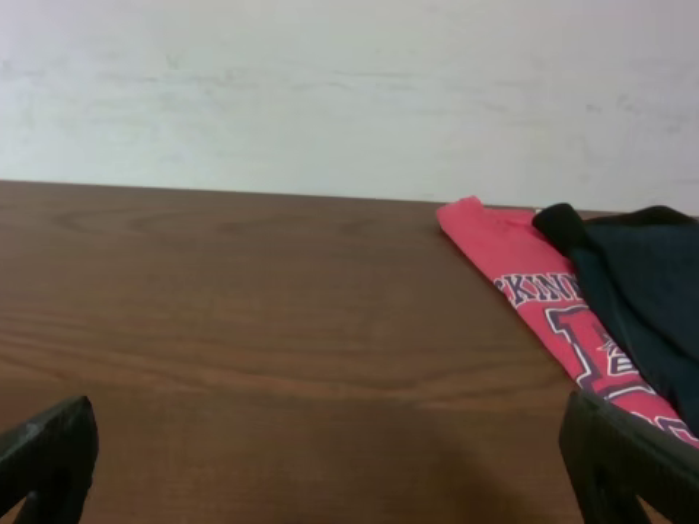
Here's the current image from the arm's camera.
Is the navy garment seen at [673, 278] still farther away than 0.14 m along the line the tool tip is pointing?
Yes
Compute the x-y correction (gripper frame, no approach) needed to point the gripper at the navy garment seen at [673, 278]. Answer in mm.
It's 306 mm right and 115 mm down.
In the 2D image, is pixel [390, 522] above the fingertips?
No.
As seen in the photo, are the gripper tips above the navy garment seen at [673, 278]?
No.
